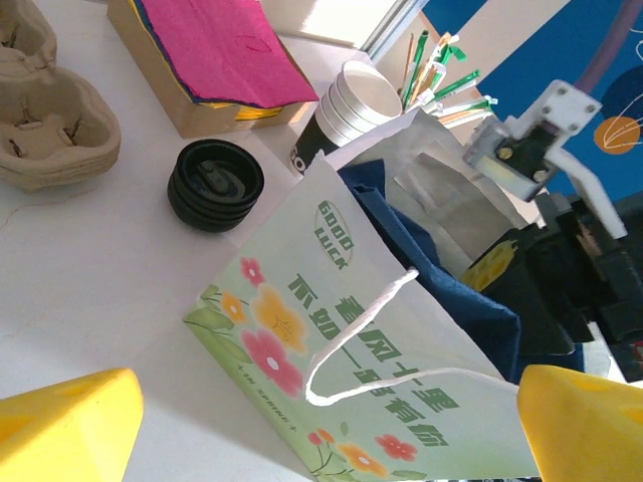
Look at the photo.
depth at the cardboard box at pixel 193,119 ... 45.6 cm.
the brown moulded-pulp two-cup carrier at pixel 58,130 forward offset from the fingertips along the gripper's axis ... 30.1 cm.
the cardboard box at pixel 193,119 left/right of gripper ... Left.
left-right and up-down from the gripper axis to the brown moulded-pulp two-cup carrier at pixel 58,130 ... 24.9 cm left; 0.7 cm up.
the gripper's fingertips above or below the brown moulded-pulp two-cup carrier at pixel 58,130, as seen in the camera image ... Below.
